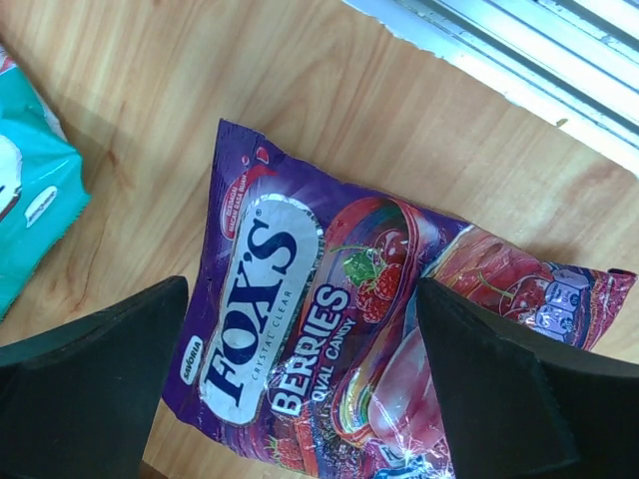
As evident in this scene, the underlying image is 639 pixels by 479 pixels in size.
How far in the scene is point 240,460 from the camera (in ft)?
0.652

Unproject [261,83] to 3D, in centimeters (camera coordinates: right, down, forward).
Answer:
(-2.2, -6.1, 15.4)

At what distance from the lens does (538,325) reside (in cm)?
13.0

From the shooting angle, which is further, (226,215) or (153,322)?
(226,215)

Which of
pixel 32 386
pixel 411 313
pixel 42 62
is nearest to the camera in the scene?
pixel 32 386

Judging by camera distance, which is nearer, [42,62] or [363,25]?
[363,25]

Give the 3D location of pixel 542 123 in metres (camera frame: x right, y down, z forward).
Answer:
(0.084, -0.042, 0.143)

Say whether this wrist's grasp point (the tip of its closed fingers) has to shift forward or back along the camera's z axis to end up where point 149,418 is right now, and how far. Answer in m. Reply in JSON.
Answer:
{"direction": "back", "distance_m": 0.031}

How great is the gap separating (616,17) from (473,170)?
74 mm

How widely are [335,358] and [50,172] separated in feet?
0.434

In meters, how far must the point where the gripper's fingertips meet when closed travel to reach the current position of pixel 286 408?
0.047

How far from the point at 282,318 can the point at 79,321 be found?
6.6cm

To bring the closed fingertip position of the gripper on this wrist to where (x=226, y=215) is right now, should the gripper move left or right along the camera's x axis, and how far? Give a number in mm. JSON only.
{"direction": "left", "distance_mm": 28}

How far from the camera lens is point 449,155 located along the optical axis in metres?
0.150

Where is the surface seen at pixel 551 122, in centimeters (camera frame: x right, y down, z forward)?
(8.8, -4.3, 14.4)

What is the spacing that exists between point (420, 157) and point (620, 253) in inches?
3.38

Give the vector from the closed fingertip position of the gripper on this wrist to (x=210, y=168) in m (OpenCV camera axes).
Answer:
(-0.039, -0.049, 0.016)

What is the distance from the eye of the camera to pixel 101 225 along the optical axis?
178 millimetres

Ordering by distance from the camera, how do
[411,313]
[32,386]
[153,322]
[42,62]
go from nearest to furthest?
[32,386] → [153,322] → [411,313] → [42,62]

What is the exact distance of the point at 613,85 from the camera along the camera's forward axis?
142 millimetres

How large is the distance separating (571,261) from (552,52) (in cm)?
8.0

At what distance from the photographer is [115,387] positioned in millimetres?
97

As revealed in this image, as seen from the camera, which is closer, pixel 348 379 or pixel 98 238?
pixel 348 379

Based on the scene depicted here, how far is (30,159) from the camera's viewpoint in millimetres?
152

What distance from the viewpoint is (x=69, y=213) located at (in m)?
0.151

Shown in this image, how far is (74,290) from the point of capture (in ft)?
0.620

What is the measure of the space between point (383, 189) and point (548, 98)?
7.0cm
